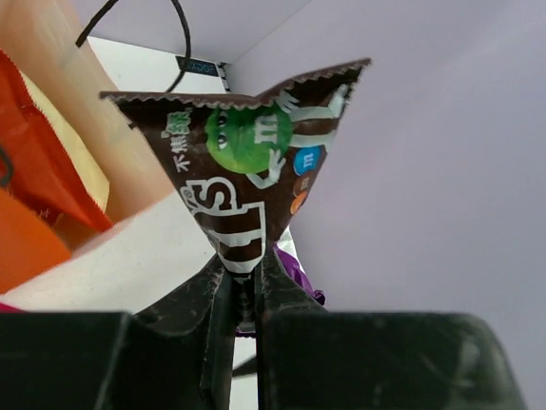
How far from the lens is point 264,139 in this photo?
9.4 cm

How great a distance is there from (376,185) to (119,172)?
0.509 metres

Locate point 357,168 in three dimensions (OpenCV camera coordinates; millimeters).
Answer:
(162, -70, 728)

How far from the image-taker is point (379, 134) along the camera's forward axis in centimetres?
69.4

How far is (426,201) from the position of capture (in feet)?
2.166

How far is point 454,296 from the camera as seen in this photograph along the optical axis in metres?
0.654

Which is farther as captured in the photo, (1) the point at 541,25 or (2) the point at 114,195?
(1) the point at 541,25

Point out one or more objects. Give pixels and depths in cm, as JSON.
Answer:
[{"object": "bag", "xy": [3, 244], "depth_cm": 27.4}, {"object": "packet", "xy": [250, 168], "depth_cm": 9.6}]

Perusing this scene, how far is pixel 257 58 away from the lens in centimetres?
83.2

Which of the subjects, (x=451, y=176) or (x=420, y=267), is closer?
(x=451, y=176)

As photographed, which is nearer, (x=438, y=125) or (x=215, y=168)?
(x=215, y=168)

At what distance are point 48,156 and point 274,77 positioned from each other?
61.6 cm

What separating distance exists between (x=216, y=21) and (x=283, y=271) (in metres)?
0.702

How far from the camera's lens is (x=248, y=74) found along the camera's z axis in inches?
33.47

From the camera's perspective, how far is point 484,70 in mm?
585

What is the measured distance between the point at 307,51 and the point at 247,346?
582mm

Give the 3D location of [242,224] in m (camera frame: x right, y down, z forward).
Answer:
(-0.009, 0.005, 0.104)

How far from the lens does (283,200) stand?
0.343 feet
